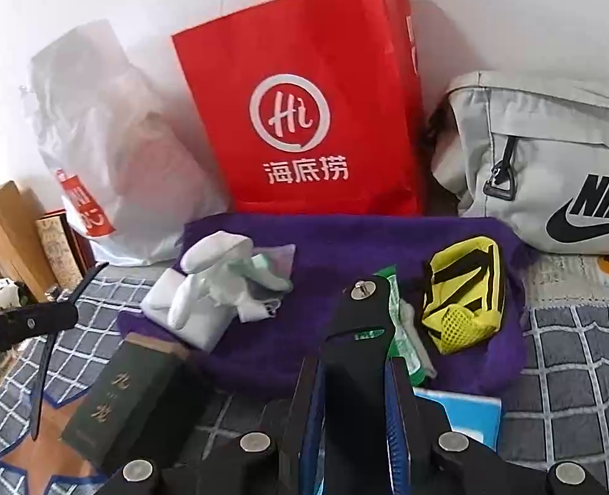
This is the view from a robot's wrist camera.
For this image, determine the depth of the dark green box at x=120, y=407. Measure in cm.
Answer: 24.6cm
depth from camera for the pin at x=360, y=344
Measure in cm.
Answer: 12.0cm
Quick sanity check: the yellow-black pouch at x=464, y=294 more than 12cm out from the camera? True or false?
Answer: true
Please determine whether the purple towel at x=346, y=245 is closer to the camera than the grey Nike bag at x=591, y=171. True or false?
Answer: false
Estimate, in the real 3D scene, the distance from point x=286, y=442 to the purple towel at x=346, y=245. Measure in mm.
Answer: 344mm
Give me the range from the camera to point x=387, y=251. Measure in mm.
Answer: 390mm
